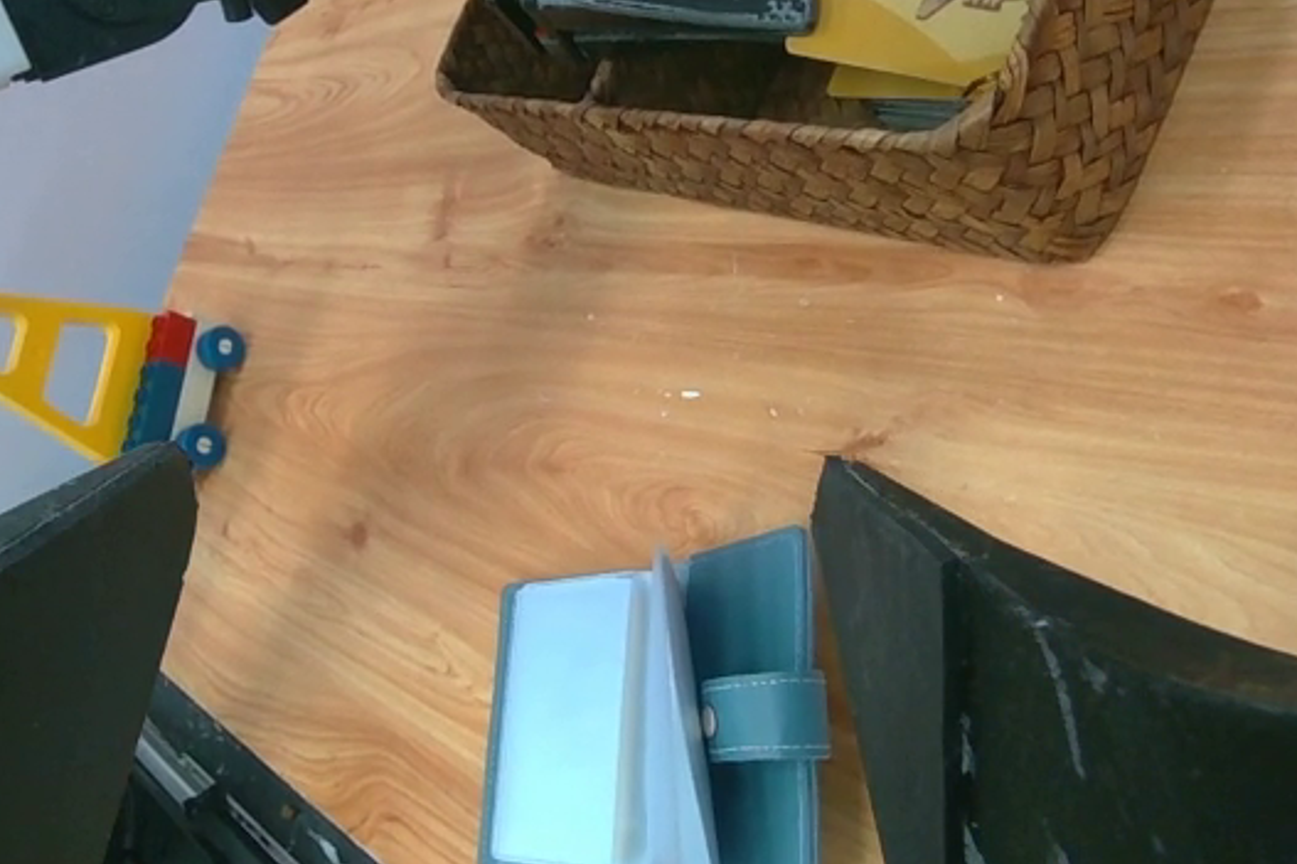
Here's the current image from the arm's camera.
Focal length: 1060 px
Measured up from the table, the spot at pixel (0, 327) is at 12.9 centimetres.
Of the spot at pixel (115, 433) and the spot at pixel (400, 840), the spot at pixel (115, 433) is higher.
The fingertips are 19.7 centimetres off the table.
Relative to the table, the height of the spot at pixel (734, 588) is 2.5 centimetres.
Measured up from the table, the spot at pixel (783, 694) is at 4.5 centimetres.
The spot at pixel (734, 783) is 3.4 centimetres above the table.
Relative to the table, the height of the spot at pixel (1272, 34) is 0.0 centimetres.
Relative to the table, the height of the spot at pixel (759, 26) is 8.0 centimetres.
